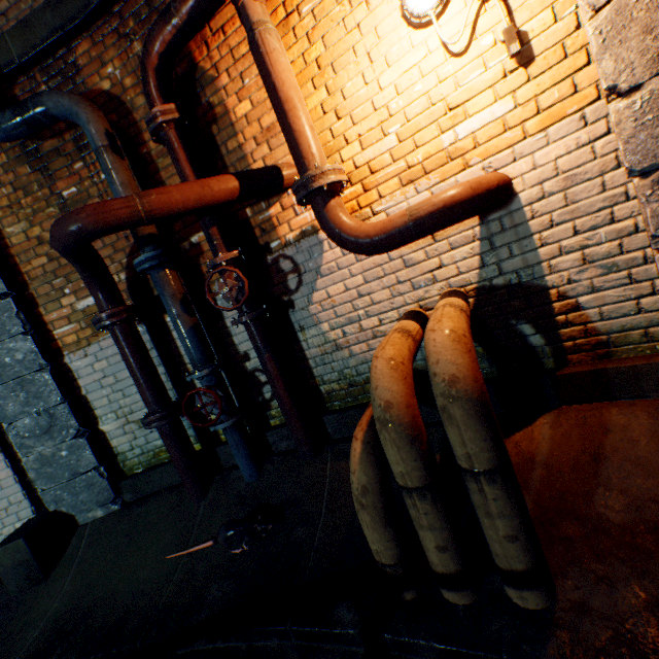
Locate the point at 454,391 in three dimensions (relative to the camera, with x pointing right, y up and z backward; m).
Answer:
(0.52, -0.26, -1.37)

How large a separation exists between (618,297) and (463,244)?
937mm

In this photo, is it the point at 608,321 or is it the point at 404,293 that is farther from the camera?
the point at 404,293

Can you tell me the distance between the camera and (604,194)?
1841mm

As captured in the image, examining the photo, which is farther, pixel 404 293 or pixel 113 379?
pixel 113 379

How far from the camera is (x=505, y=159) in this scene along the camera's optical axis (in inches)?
80.2

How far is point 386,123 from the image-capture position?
231 cm

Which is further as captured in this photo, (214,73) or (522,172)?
(214,73)

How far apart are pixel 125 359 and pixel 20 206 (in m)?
1.93

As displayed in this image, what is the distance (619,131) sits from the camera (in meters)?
1.60

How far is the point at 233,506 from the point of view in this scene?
2.97 meters

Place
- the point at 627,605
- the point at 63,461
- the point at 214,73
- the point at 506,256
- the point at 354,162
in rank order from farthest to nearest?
the point at 63,461
the point at 214,73
the point at 354,162
the point at 506,256
the point at 627,605

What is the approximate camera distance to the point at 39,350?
10.7 feet

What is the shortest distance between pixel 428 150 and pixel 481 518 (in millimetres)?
2192

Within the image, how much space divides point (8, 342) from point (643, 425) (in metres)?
5.08

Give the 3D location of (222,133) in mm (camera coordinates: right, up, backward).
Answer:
(-907, 1670, -2805)

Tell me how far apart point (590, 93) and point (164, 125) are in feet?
9.06

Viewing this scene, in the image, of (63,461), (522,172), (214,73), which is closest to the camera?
(522,172)

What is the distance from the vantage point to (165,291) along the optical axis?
2857 mm

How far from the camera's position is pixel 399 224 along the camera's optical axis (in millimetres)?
2061

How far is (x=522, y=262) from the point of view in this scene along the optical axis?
2156mm

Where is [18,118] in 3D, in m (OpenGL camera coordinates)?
(-2.57, 1.74, -2.72)

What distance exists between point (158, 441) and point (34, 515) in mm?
1459
